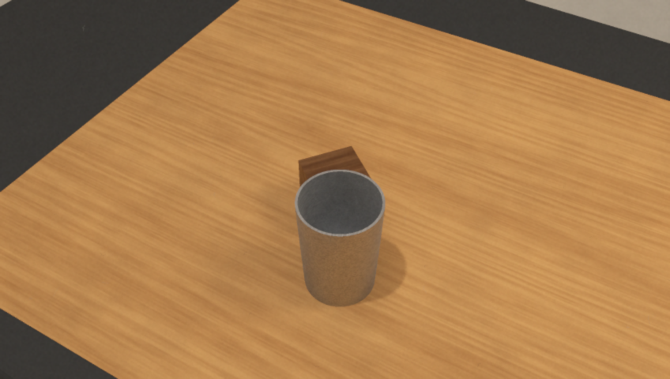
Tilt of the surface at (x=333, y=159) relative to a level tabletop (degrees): 0 degrees
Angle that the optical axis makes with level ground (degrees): 47 degrees
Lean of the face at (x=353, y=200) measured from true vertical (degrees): 2 degrees
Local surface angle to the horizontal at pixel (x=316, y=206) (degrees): 88 degrees
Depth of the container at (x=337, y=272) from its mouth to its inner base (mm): 61 millimetres
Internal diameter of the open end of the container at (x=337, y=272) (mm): 46 millimetres
